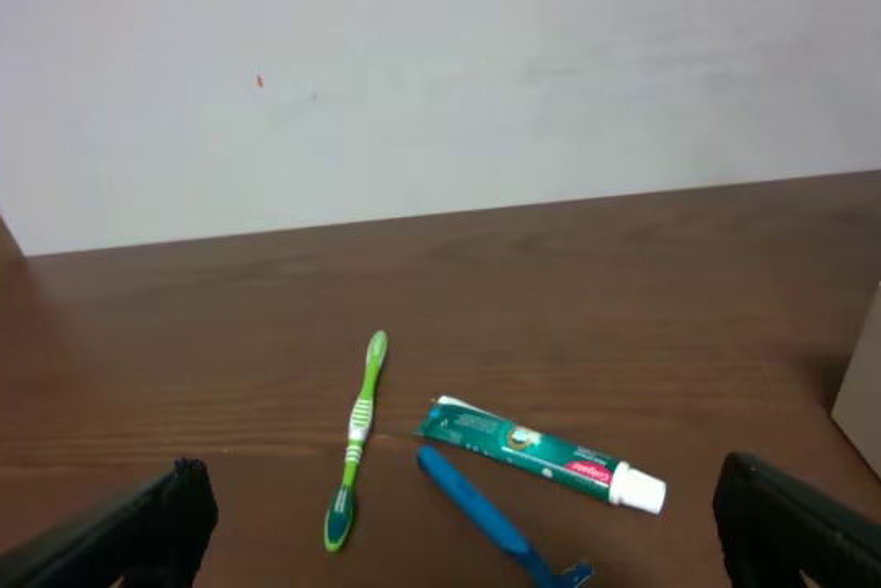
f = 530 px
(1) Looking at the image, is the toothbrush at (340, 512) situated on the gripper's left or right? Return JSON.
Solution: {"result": "left"}
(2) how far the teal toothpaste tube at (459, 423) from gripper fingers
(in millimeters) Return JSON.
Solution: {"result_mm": 225}
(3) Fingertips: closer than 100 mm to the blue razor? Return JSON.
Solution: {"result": false}
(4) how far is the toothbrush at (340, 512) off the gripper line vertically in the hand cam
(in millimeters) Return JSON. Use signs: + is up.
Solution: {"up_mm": -150}
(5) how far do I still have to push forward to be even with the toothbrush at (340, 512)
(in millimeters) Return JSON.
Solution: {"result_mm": 126}
